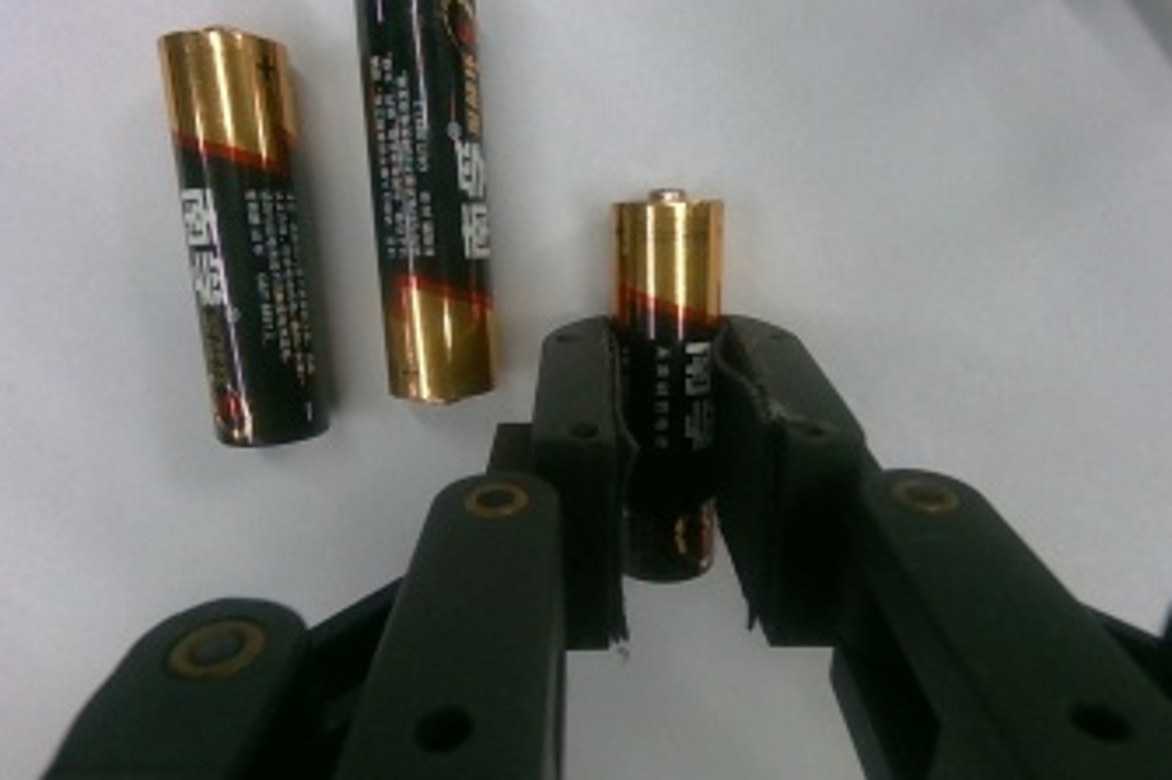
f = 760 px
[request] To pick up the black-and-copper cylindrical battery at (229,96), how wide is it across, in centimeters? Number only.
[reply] 1.3
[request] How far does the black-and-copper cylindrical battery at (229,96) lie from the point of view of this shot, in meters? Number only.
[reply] 0.088
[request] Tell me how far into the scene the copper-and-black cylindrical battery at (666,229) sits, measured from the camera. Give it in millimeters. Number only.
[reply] 83
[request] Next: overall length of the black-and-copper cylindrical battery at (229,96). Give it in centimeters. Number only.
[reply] 4.9
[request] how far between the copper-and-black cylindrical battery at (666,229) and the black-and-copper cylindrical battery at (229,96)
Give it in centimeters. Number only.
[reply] 5.3
